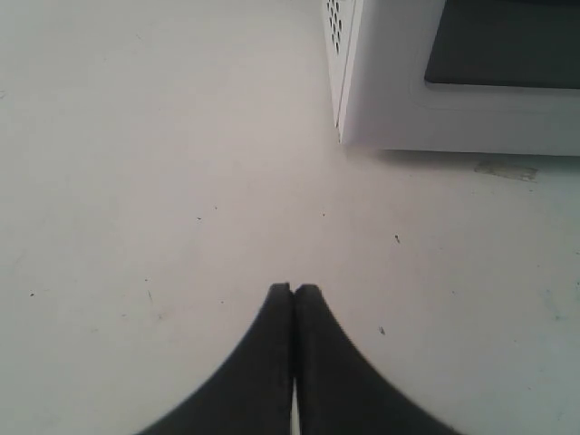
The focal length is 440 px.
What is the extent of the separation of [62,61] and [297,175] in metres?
0.306

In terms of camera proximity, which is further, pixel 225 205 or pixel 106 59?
pixel 106 59

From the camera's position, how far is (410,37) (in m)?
0.289

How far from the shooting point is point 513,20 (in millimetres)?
287

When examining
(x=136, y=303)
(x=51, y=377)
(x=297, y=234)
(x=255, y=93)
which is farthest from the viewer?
(x=255, y=93)

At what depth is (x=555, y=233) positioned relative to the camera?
32.5 cm

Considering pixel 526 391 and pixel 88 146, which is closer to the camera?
pixel 526 391

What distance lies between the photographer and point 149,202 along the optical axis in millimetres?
324

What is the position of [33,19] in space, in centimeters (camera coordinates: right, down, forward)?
(-31.8, -22.3, 56.4)

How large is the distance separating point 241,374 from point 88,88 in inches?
17.09

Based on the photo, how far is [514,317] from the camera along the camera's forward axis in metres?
0.267

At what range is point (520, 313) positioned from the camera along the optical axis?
270 mm

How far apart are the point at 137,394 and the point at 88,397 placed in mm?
23

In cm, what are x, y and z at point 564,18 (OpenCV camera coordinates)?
(17.6, -11.4, 28.7)

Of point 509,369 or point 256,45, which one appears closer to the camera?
point 509,369

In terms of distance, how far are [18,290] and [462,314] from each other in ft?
0.854

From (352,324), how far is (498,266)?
0.374 ft

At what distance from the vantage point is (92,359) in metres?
0.233

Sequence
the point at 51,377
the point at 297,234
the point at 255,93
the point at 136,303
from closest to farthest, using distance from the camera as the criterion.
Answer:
the point at 51,377, the point at 136,303, the point at 297,234, the point at 255,93

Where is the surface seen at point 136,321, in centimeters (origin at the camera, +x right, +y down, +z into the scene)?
(-8.5, 6.9, 25.0)

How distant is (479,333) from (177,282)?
0.179 m

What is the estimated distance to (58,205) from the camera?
1.039 feet

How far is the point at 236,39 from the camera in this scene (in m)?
0.547
